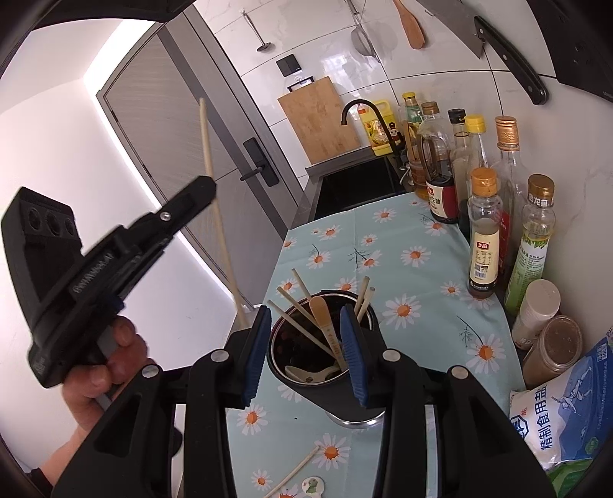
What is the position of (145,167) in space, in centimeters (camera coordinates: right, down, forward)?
(-104.0, -56.7, 121.0)

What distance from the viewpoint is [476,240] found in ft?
0.810

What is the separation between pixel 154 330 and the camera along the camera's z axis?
118.8 centimetres

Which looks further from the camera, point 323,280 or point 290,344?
point 323,280

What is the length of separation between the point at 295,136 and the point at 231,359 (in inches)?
43.63

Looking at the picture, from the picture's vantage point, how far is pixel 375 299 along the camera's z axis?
0.400 metres

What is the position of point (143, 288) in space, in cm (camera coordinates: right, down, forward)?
(-98.8, 20.8, 119.5)

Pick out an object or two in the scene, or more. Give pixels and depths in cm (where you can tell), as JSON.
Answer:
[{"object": "utensil holder", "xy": [307, 387], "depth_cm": 16.5}, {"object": "daisy cloth", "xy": [418, 276], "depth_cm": 39.2}, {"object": "salt bag", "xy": [562, 417]}, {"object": "sink", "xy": [356, 184], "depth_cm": 102.3}, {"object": "chopstick", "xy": [222, 237]}, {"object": "wooden spoon", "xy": [322, 310], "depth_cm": 23.1}]

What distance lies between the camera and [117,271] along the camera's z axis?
0.282ft

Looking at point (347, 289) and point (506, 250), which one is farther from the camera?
point (347, 289)

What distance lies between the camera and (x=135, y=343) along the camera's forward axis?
0.390 feet

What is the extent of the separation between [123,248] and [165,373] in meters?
0.062

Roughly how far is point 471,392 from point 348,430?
0.883 feet

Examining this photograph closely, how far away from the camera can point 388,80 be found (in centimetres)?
75.9

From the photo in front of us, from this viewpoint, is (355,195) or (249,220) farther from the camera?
(249,220)

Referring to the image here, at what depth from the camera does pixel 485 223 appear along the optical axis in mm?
223

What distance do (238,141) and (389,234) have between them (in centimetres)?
94.2

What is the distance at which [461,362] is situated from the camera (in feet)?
0.788
